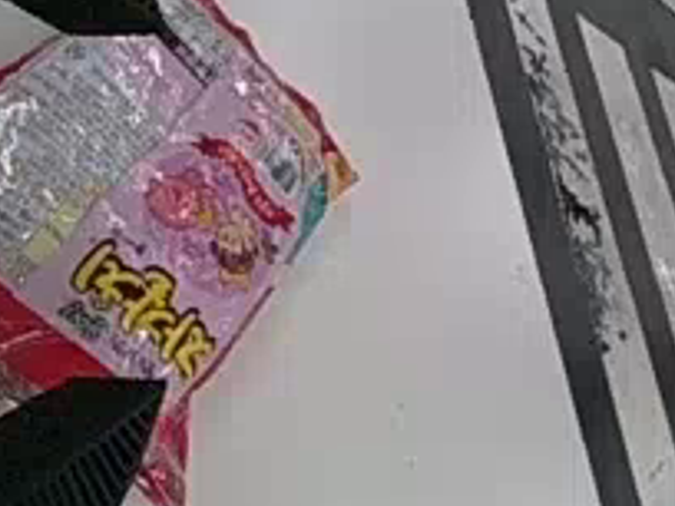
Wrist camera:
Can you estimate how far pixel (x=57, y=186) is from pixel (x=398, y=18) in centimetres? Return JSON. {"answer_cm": 39.6}
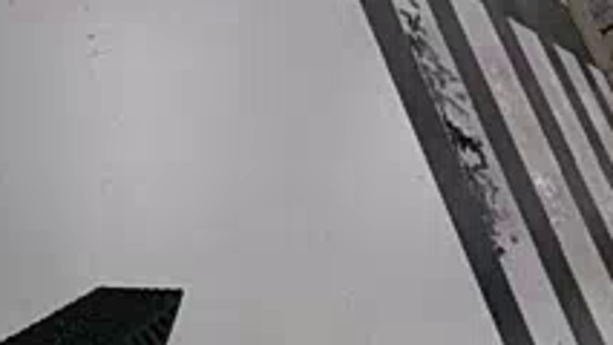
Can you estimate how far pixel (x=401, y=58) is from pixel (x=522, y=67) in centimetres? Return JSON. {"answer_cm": 162.7}
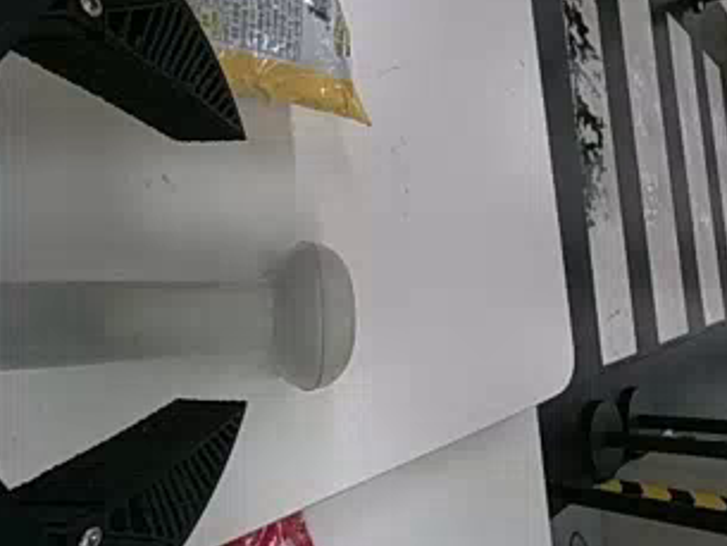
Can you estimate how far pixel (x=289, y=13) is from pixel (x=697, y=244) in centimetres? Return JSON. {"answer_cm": 385.9}
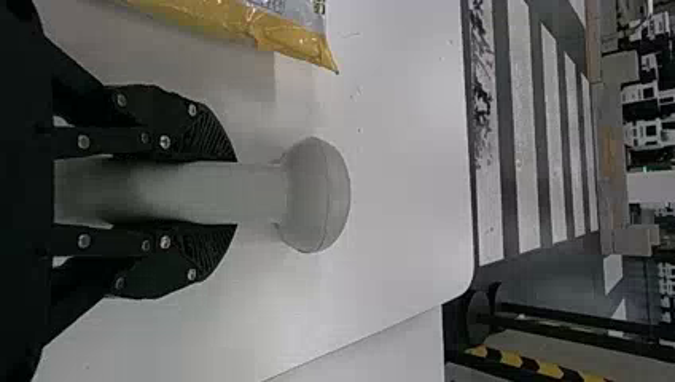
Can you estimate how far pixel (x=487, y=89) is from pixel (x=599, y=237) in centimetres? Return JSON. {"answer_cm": 410.6}
